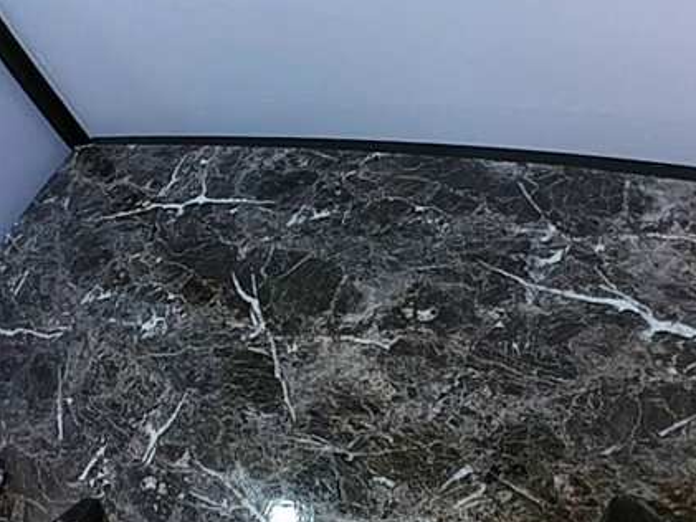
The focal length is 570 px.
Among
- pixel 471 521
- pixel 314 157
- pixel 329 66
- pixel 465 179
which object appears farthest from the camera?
pixel 314 157

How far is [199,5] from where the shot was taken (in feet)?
1.750

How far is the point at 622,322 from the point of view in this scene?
1.197ft

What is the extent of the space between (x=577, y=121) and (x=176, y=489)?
0.454m

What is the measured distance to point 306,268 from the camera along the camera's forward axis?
495 millimetres

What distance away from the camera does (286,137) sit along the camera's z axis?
0.658 m

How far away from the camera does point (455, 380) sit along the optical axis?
0.384 m

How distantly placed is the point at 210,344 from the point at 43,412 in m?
0.199

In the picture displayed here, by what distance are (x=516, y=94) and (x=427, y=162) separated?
10.8 centimetres

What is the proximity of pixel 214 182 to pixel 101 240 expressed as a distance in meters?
0.156

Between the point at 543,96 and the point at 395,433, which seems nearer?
the point at 395,433

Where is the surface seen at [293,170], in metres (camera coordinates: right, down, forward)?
(-0.057, -0.094, 0.586)

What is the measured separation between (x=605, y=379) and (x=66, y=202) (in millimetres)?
699

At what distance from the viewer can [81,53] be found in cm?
68.3

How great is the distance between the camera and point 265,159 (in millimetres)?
616

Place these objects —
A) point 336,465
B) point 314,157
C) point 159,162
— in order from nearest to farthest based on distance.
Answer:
point 336,465, point 314,157, point 159,162

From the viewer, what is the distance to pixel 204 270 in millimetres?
538

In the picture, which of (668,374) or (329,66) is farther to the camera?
(329,66)

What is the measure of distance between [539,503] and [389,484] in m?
0.099

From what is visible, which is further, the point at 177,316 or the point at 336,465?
the point at 177,316

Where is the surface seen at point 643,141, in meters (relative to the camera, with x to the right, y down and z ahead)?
(0.260, -0.105, 0.445)

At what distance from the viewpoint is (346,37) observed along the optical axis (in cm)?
49.8

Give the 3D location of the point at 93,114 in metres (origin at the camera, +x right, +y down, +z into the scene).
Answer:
(-0.398, -0.227, 0.805)
